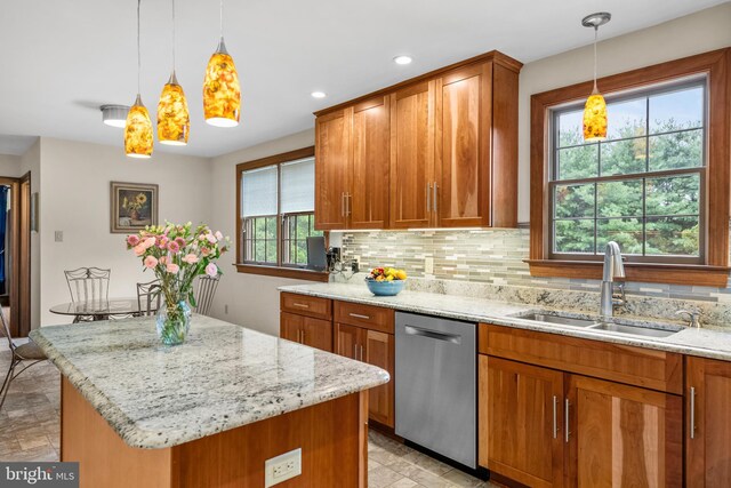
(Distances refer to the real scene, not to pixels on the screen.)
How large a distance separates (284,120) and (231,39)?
1838 mm

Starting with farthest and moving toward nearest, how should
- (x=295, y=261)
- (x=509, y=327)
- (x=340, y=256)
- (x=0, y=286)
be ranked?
(x=0, y=286)
(x=295, y=261)
(x=340, y=256)
(x=509, y=327)

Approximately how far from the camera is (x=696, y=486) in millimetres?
1822

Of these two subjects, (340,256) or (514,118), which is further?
(340,256)

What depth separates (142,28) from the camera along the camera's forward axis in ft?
8.38

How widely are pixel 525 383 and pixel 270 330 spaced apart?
3761 mm

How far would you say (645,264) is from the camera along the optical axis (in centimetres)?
245

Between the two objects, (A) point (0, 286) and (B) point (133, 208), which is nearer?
(B) point (133, 208)

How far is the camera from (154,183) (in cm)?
625

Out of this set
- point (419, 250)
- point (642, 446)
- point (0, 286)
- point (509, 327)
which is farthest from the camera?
point (0, 286)

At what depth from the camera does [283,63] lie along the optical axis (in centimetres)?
307

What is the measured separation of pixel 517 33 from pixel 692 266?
1557 millimetres

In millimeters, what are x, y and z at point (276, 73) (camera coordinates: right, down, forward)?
(-636, -1223, 3256)

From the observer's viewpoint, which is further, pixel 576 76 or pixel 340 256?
pixel 340 256

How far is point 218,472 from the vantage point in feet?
3.84

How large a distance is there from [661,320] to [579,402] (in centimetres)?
70

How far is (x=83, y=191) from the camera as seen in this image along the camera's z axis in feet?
18.6

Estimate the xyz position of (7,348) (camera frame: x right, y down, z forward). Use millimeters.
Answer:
(-4249, 1233, 5375)

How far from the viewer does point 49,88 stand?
11.8ft

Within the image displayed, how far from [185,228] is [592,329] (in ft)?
6.29

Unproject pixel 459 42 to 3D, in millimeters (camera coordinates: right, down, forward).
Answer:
(566, -1207, 2721)

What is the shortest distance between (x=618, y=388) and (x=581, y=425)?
0.87 feet

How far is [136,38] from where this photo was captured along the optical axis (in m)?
2.68
